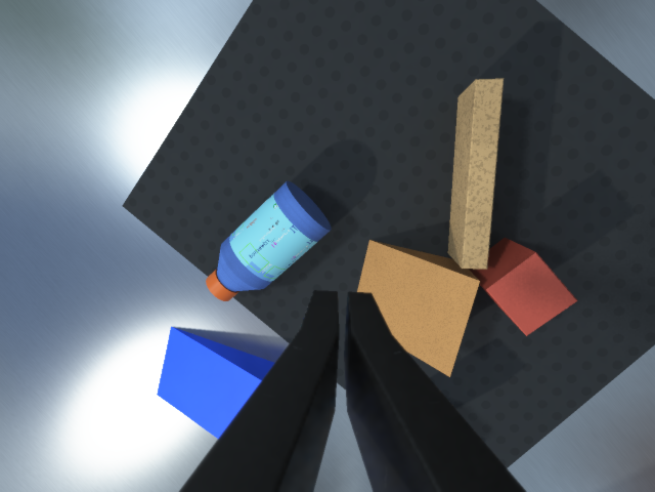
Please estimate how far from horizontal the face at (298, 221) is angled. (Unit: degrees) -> approx. 12 degrees
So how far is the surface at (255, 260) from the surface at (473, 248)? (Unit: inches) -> approx. 7 inches
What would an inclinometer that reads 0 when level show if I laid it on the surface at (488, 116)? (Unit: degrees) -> approx. 0 degrees
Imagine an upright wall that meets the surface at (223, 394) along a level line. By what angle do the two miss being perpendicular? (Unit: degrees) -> approx. 17 degrees
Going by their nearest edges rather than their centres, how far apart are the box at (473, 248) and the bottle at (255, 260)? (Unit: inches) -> approx. 4 inches
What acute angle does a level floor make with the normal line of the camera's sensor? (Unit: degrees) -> approx. 77 degrees
